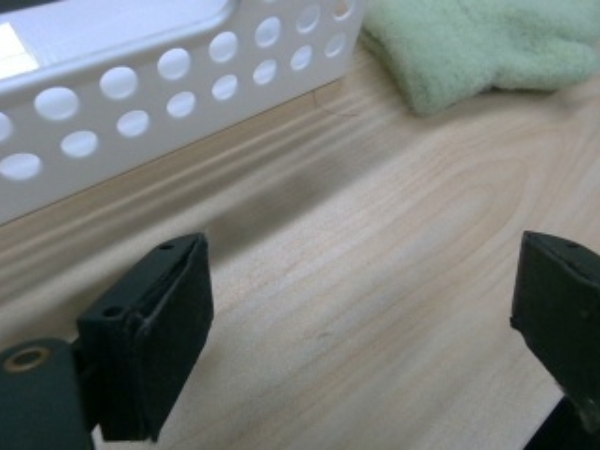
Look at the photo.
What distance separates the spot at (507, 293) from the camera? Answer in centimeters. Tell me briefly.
Maybe 13.0 centimetres.
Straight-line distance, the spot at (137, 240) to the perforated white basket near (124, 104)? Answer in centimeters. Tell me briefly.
Roughly 4.0 centimetres.
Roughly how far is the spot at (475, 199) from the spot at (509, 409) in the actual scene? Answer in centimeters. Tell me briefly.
Roughly 7.2 centimetres.
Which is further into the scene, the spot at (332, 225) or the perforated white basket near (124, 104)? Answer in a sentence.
The more distant is the spot at (332, 225).
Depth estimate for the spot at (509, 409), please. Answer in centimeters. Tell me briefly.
Looks like 11.2 centimetres.
